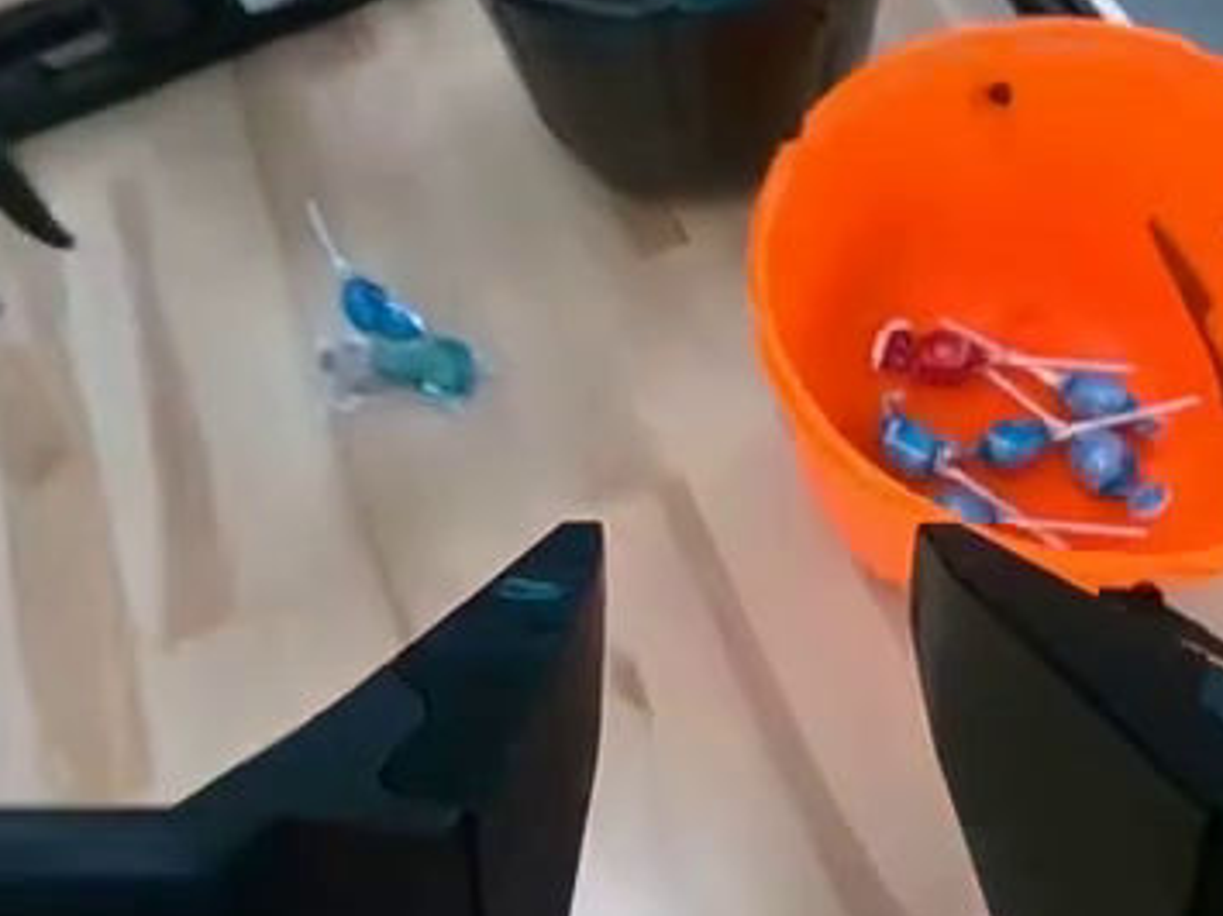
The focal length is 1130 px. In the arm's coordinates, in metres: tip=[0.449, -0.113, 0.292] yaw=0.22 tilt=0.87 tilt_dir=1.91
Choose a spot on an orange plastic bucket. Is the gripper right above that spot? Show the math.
Orange plastic bucket: pixel (1080, 297)
Where the gripper would land: (831, 880)
Offset right in the picture ≈ 0.105 m
Offset up in the picture ≈ 0.201 m
Picture right, in the arm's axes = (cos(yaw), sin(yaw)) = (cos(0.22), sin(0.22)) = (0.976, 0.218)
Picture up, in the arm's axes = (-sin(yaw), cos(yaw)) = (-0.218, 0.976)
Move = offset right × picture right + offset up × picture up = 0.105 × (0.976, 0.218) + 0.201 × (-0.218, 0.976) = (0.059, 0.219) m
Goal = tip + move = (0.449, -0.113) + (0.059, 0.219) = (0.508, 0.106) m
Length of the move = √(0.059² + 0.219²) = 0.227 m
Lined up (within 0.02 m)? 0.227 ≥ 0.02, so no
